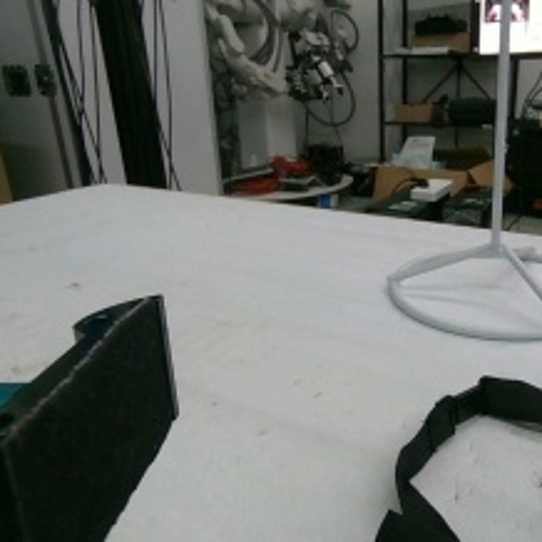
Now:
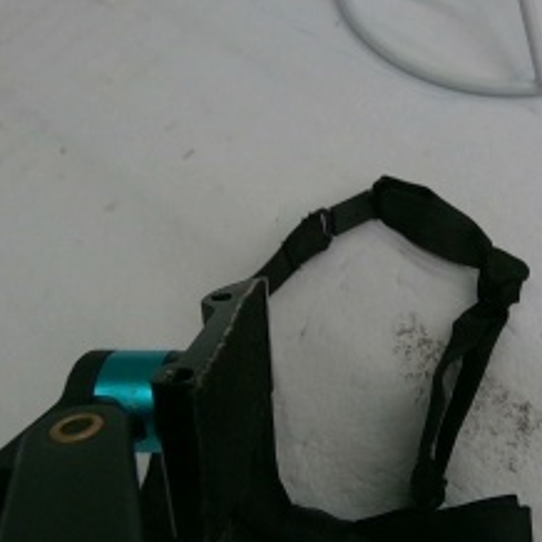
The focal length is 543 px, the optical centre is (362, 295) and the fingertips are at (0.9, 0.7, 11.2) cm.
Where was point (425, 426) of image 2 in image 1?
out of view
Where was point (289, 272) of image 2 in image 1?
[429, 453]
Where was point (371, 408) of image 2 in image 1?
out of view
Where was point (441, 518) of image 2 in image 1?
out of view
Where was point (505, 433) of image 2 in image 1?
out of view
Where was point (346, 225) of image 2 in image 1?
[464, 415]
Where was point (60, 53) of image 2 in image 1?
[201, 351]
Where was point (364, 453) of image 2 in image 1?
out of view
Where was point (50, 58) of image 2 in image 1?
[194, 354]
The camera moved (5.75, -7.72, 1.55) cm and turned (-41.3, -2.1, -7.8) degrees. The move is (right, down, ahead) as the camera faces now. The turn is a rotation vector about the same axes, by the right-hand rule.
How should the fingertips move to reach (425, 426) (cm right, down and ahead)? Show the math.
Match in image 1: out of view, so can't triangulate
Depth by eye ≈ 15.3 cm
Right of the camera = (x - centre x) * depth / focal length = (425 - 362) * 15.3 / 543 = 1.8 cm
Down from the camera = (y - centre y) * depth / focal length = (426 - 295) * 15.3 / 543 = 3.7 cm
Offset = (right, down, depth) - fingertips = (1.8, 3.7, 15.3) - (0.9, 0.7, 11.2) = (0.9, 3.0, 4.1) cm
Between the fingers? no
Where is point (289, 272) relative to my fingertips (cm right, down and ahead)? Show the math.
Match in image 1: (429, 453)
Lens distortion: small
With the camera's turn undone = (429, 453) rotated by (41.3, 2.1, 7.8) degrees = (460, 52)
Disparity in y = 52 - 272 = -220 px
Pixels from centre = 52 - 295 = -243 px
Depth = (focal length * move down - pixels from centre * move ahead) / disparity = (543 * (-7.72) - (-243) * 1.55) / (-220) = (-4191.96 - (-376.65)) / (-220) = -3815.31 / (-220) = 17.3 cm
Right of the camera = (x - centre x) * depth / focal length = (289 - 362) * 17.3 / 543 = -2.3 cm
Down from the camera = (y - centre y) * depth / focal length = (272 - 295) * 17.3 / 543 = -0.7 cm
Offset = (right, down, depth) - fingertips = (-2.3, -0.7, 17.3) - (0.9, 0.7, 11.2) = (-3.2, -1.4, 6.1) cm
Between the fingers? no
